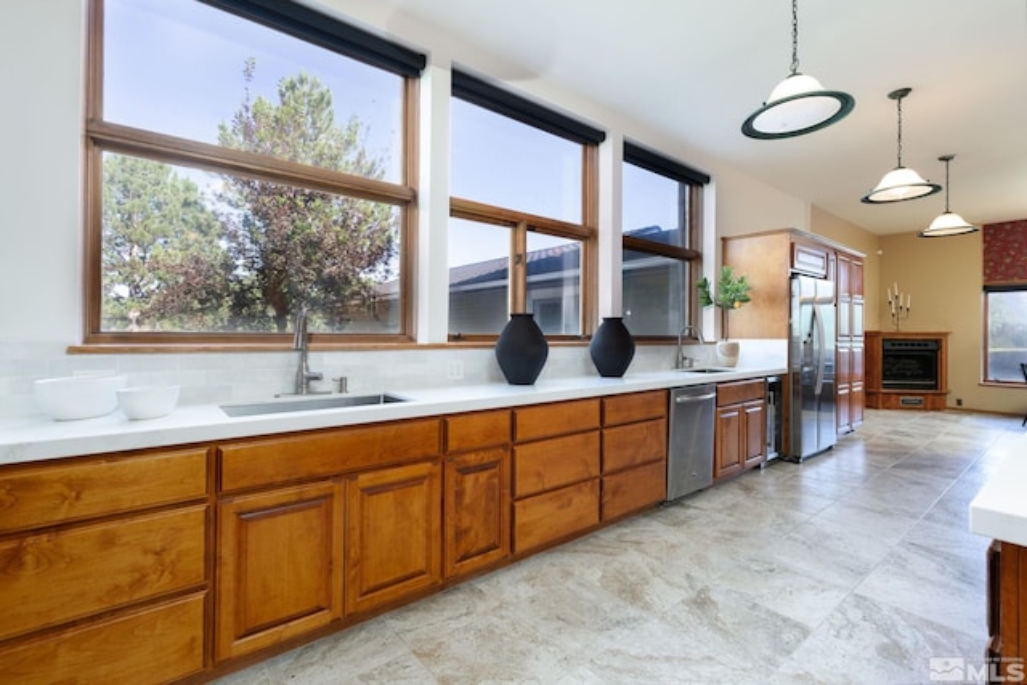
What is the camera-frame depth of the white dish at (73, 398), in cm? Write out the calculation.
Edge pixels: (33, 390), (125, 382)
Physical size across the line of sight ≈ 29.7 cm
Size in the image = sqrt((125 - 33)^2 + (390 - 382)^2) = 92 px
Focal length ≈ 490 px
Depth = focal length * physical size / size in the image = 490 * 29.7 / 92 = 158.2 cm
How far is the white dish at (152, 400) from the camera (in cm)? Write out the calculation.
Edge pixels: (118, 405), (178, 400)
Physical size across the line of sight ≈ 19.7 cm
Size in the image = sqrt((178 - 118)^2 + (405 - 400)^2) = 60 px
Depth = focal length * physical size / size in the image = 490 * 19.7 / 60 = 160.9 cm
